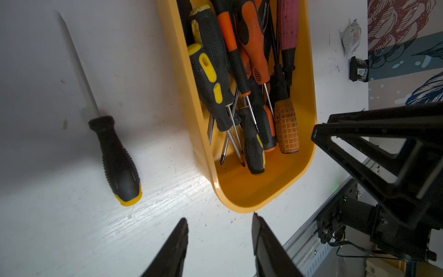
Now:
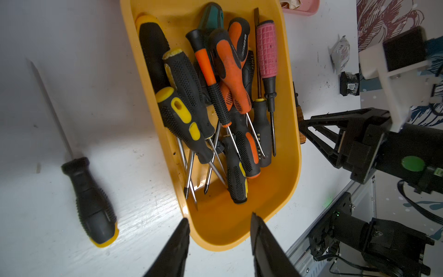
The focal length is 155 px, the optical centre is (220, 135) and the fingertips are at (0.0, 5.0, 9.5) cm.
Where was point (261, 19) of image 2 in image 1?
out of view
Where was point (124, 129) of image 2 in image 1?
[146, 93]
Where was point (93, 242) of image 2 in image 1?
[119, 200]
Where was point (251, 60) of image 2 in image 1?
[269, 31]
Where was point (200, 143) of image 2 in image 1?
[221, 108]
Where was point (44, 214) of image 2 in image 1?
[72, 169]
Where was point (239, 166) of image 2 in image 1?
[257, 137]
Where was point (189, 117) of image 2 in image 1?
[215, 77]
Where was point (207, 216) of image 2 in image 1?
[227, 186]
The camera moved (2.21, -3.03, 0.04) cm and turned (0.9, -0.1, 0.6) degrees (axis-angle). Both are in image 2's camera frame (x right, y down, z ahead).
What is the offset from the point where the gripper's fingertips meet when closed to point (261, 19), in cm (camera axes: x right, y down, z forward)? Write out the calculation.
Match in image 1: out of view, so can't triangulate
Depth ~ 18.0 cm
Right of the camera ~ 4.8 cm
Down from the camera ~ -12.6 cm
From the fingertips = (right, down, depth) - fingertips = (4.8, -12.6, 18.0) - (0.0, 5.0, 9.5) = (4.8, -17.6, 8.5) cm
Would the fingertips close on that exact spot? no
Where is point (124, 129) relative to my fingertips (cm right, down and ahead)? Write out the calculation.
Match in image 1: (146, 93)
Lens distortion: small, but non-square pixels can throw off triangulation
Depth ~ 15.5 cm
Right of the camera = (x - centre x) * depth / focal length = (124 - 220) * 15.5 / 155 = -9.6 cm
Down from the camera = (y - centre y) * depth / focal length = (129 - 135) * 15.5 / 155 = -0.6 cm
From the fingertips = (right, down, depth) - fingertips = (-9.6, -0.6, 15.5) - (0.0, 5.0, 9.5) = (-9.6, -5.6, 6.0) cm
Would the fingertips close on that exact spot? no
